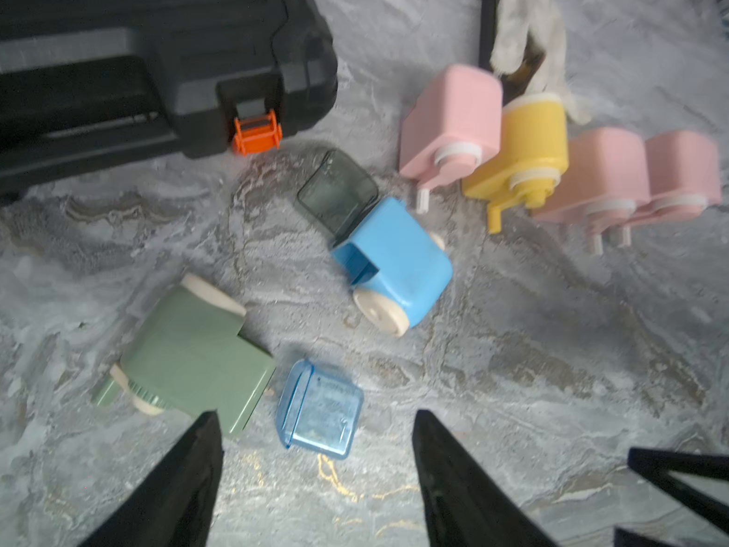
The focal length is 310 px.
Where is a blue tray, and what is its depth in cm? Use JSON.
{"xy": [318, 409], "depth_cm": 22.3}
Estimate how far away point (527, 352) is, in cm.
30.0
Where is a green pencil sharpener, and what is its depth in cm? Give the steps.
Location: (192, 361)
Edges: (137, 333), (253, 410)
Size in the image = sqrt((253 - 137)**2 + (410 - 333)**2) = 139 px
Actual size ~ 8.2 cm
Depth = focal length * actual size / size in the image = 310 * 8.2 / 139 = 18.3 cm
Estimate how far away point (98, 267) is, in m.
0.231
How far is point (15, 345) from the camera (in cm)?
21.2
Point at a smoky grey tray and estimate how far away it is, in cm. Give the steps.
Location: (337, 192)
Edges: (315, 219), (360, 167)
Size in the image = sqrt((360 - 315)**2 + (219 - 167)**2) = 69 px
Actual size ~ 6.5 cm
Depth = focal length * actual size / size in the image = 310 * 6.5 / 69 = 29.2 cm
